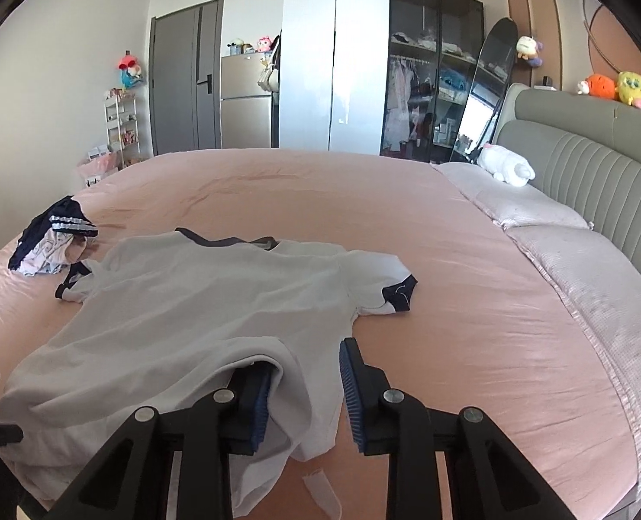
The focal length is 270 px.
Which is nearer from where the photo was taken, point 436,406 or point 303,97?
point 436,406

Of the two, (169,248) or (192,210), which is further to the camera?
(192,210)

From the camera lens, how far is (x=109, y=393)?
14.3 centimetres

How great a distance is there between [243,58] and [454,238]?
210.8 centimetres

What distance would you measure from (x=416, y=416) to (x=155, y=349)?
0.764 feet

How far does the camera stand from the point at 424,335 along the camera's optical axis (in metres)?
0.284

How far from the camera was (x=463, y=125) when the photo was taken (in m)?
1.705

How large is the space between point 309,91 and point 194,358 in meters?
2.010

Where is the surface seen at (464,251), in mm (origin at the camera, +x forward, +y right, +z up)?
(476, 286, 20)

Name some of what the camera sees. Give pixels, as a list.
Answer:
- grey headboard (580, 166)

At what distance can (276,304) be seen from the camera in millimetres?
267

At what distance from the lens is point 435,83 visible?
1.589 meters

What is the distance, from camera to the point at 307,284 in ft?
0.980

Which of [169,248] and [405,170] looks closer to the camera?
[169,248]

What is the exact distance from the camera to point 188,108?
221.8 cm

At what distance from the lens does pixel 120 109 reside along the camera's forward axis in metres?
1.691

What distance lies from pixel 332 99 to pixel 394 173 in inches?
46.38

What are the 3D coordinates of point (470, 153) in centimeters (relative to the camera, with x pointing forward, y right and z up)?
(180.3, 121.9, 88.1)
